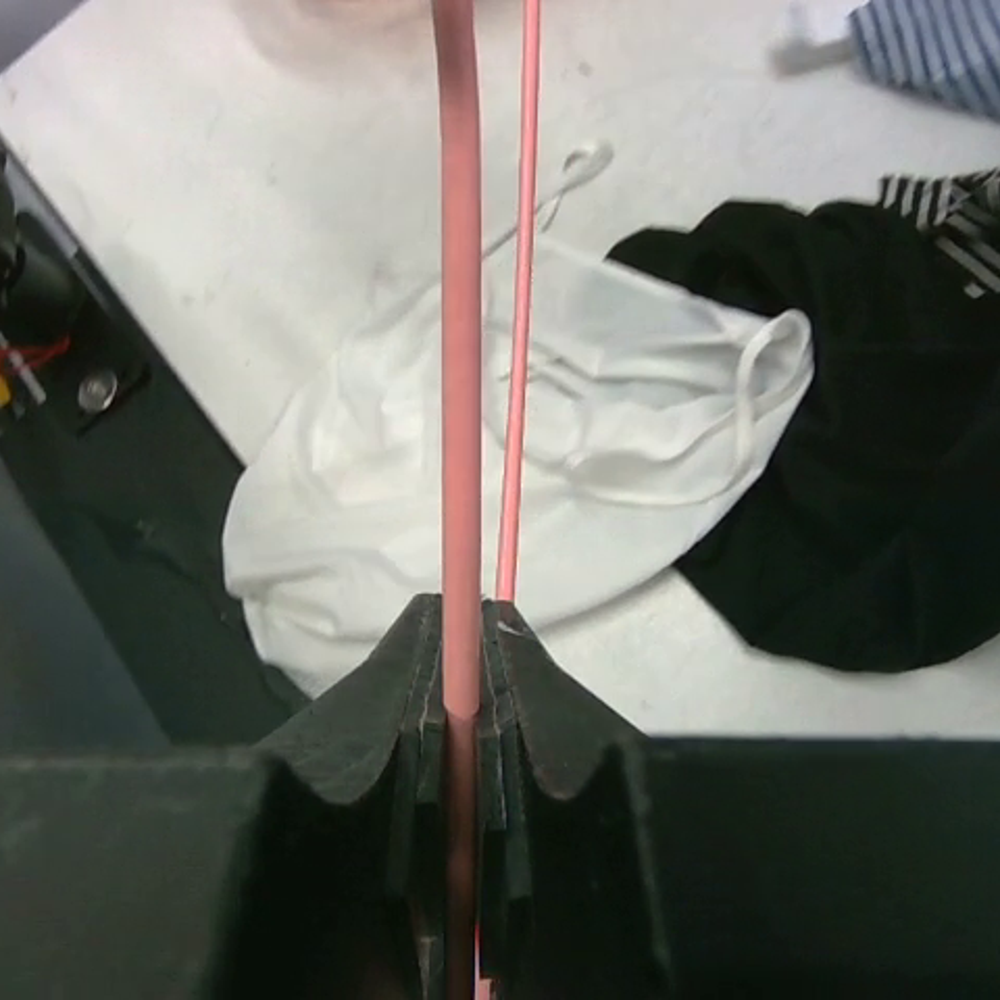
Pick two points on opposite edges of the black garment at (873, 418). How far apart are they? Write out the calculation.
True size ~ 23.9 cm
Edges: (873, 209), (873, 669)
Size in pixels = 669 - 209 = 460 px
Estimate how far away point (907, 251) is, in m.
0.416
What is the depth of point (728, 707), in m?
0.422
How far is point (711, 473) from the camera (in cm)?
42.7
